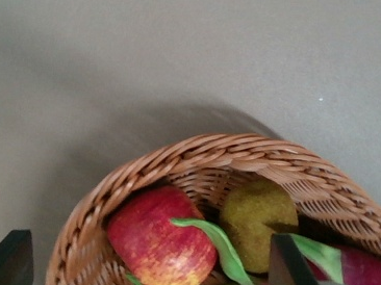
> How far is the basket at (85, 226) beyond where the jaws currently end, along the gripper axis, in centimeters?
~9.0 centimeters.
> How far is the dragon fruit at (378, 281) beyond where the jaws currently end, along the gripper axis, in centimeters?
~9.1 centimeters.
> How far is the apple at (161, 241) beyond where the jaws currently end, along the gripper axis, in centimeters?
~7.8 centimeters.
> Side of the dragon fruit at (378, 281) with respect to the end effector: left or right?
Right.
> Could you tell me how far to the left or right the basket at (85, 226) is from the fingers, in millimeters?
Left: 48 millimeters.
